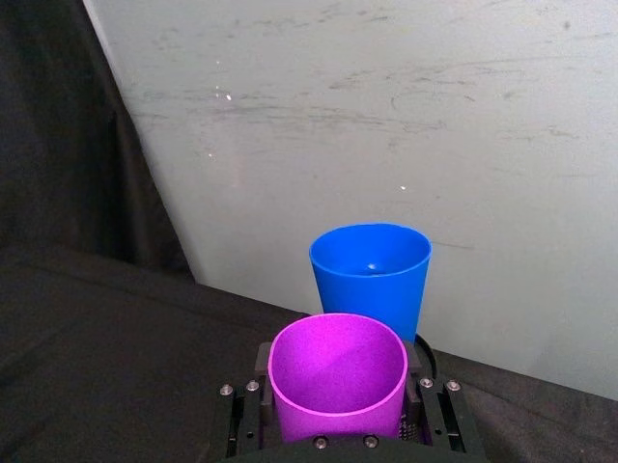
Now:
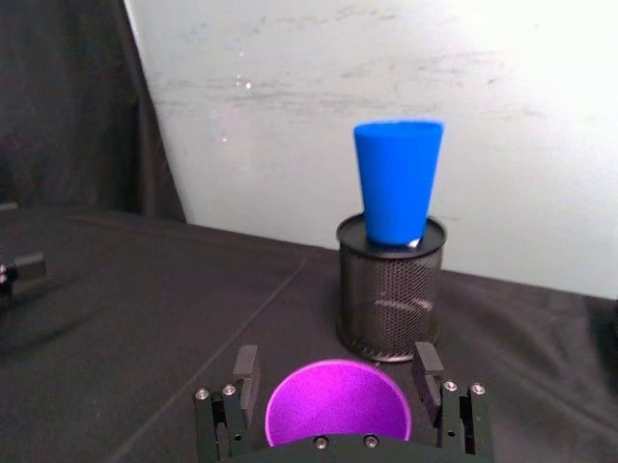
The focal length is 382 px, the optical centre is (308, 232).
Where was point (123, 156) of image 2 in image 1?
[103, 179]
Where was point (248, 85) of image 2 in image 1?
[228, 97]
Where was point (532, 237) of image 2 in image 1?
[558, 272]
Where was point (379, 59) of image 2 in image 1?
[373, 68]
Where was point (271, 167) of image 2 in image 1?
[262, 185]
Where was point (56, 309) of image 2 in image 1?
out of view
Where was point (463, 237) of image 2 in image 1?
[477, 268]
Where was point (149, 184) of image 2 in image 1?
[135, 204]
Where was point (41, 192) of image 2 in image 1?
[14, 231]
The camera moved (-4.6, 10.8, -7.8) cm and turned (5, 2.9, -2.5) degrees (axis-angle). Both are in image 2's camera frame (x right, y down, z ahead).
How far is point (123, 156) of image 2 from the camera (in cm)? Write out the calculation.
In image 1: (103, 179)
Lens distortion: small
With the camera's turn undone = (103, 179) rotated by (-5, -2.9, 2.5) degrees = (81, 202)
Parallax in y = 202 - 156 = 46 px
Pixels from centre = 202 - 232 = -30 px
Depth = (focal length * move down - pixels from centre * move ahead) / parallax = (382 * 10.8 - (-30) * (-7.8)) / 46 = (4125.6 - 234) / 46 = 3891.6 / 46 = 84.6 cm
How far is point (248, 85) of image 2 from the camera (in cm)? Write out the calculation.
In image 1: (228, 97)
Lens distortion: small
With the camera's turn undone = (228, 97) rotated by (-5, -2.9, 2.5) degrees = (215, 128)
Parallax in y = 128 - 85 = 43 px
Pixels from centre = 128 - 232 = -104 px
Depth = (focal length * move down - pixels from centre * move ahead) / parallax = (382 * 10.8 - (-104) * (-7.8)) / 43 = (4125.6 - 811.2) / 43 = 3314.4 / 43 = 77.1 cm
